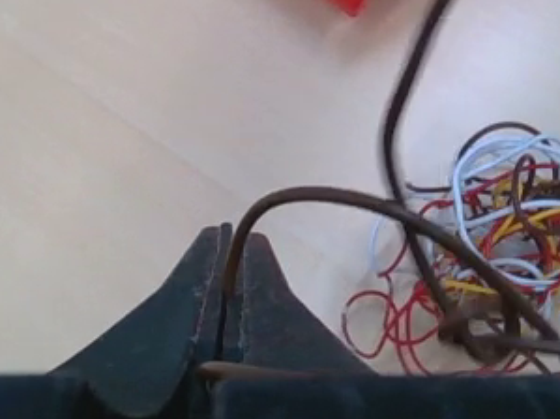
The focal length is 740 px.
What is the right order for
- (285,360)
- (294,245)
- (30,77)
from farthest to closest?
(30,77), (294,245), (285,360)

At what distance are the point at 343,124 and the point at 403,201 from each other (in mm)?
38

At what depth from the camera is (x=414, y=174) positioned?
27.8cm

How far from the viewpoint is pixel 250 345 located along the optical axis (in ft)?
0.286

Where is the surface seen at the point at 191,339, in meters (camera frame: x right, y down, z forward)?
(-0.011, 0.016, 0.089)

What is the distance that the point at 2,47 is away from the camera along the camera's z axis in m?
0.313

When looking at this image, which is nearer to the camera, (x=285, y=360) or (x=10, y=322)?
(x=285, y=360)

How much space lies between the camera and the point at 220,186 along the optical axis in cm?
28.8

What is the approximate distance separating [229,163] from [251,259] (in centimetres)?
16.9

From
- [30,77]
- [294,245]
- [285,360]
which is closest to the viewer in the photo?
[285,360]

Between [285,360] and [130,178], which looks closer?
[285,360]

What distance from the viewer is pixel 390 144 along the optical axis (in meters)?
0.281

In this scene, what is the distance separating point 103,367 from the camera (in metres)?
0.080

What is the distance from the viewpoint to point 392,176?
279 millimetres

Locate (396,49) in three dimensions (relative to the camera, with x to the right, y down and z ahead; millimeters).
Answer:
(46, -64, 289)

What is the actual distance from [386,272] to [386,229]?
0.016m

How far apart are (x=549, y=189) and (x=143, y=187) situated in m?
0.153

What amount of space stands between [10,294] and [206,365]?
0.231 metres

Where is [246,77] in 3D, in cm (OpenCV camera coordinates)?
(-1.4, -5.4, 29.5)

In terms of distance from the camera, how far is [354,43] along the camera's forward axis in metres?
0.292

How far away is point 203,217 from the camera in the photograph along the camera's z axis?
286 mm
